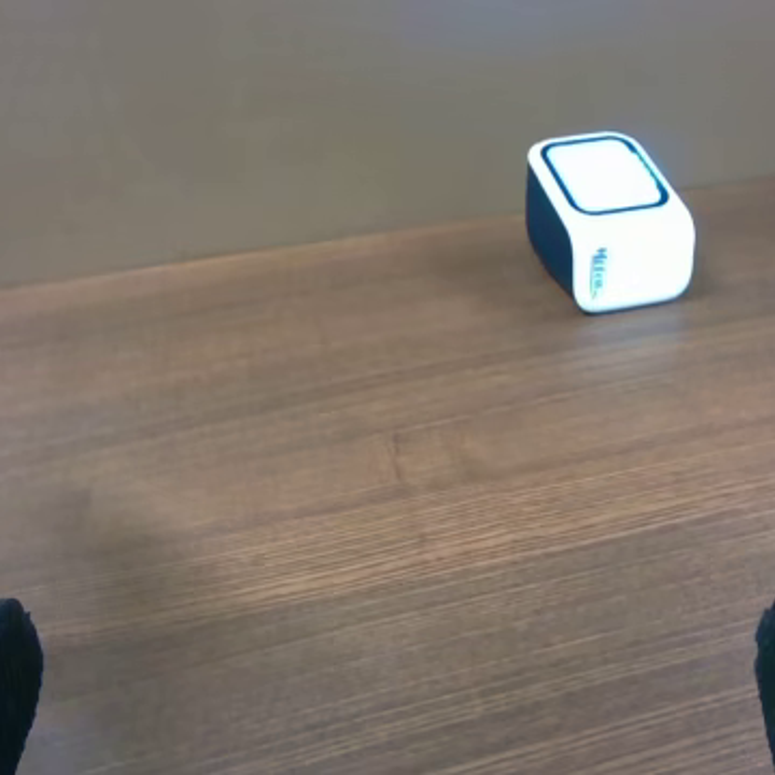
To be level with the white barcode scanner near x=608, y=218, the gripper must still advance 39cm.
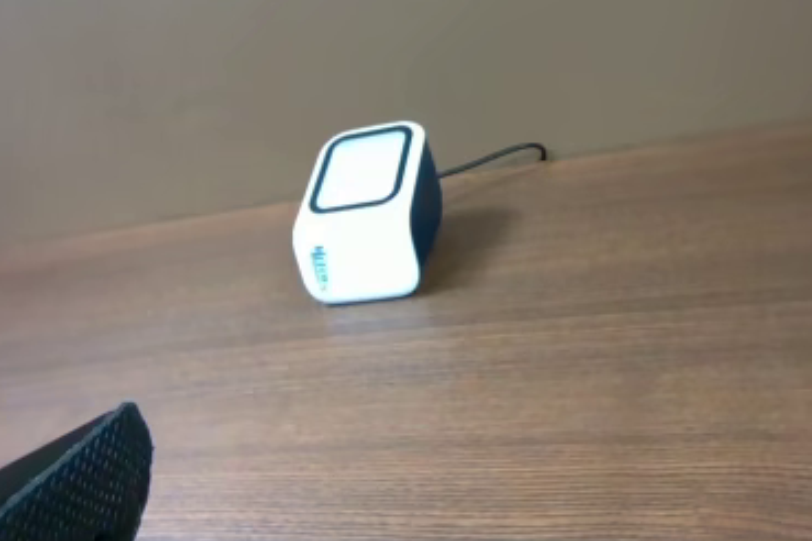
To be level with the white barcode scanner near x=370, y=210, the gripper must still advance 36cm.
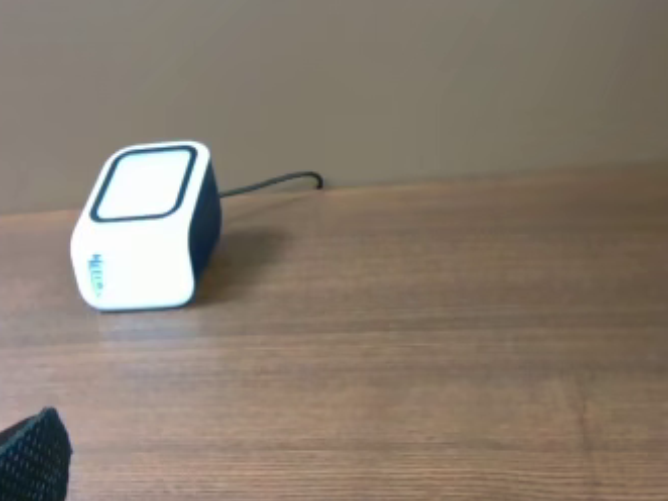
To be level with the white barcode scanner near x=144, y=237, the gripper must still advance 34cm.
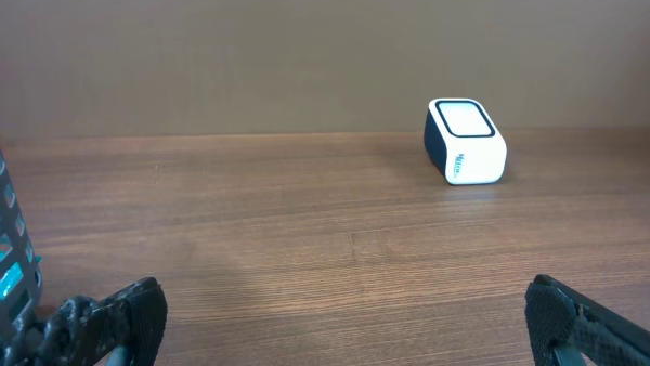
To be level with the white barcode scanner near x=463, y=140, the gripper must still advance 37cm.
